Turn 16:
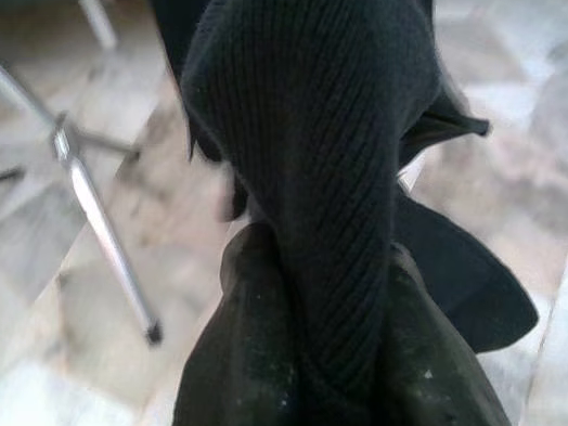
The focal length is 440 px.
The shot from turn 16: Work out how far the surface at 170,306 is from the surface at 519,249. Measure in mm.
658
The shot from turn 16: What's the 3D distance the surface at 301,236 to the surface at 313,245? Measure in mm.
3
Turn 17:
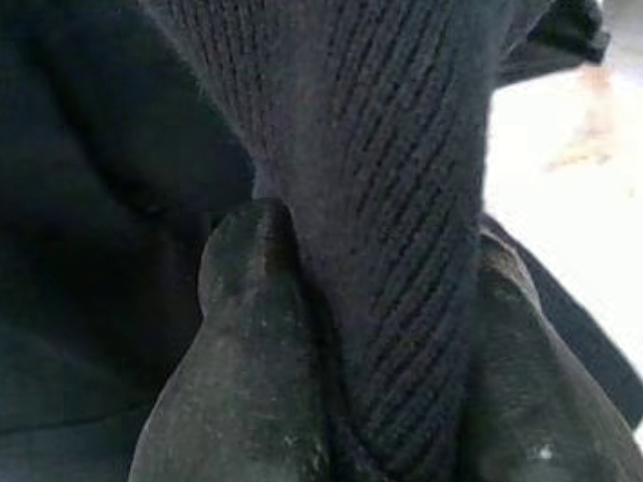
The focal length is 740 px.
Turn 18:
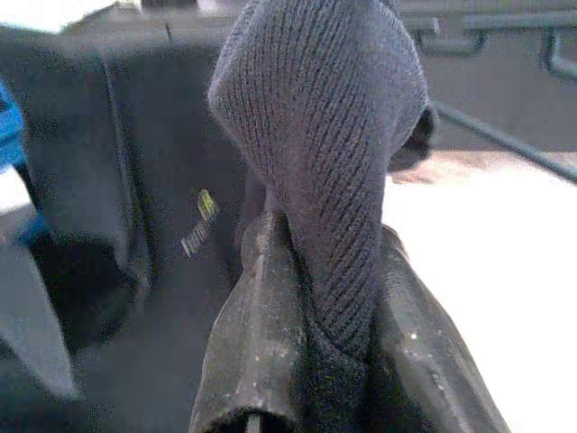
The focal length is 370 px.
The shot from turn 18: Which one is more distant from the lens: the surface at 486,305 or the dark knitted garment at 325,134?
surface at 486,305
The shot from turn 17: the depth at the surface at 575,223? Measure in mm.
882
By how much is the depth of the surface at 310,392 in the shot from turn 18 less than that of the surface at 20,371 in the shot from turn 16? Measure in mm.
709
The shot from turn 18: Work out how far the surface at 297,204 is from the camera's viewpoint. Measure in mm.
65
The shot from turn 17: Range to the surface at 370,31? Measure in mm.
59
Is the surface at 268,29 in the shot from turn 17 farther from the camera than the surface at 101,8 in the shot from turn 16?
No
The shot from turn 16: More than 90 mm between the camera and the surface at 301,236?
No
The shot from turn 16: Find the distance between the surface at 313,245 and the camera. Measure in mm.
60
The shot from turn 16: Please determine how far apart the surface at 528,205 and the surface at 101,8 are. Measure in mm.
1087
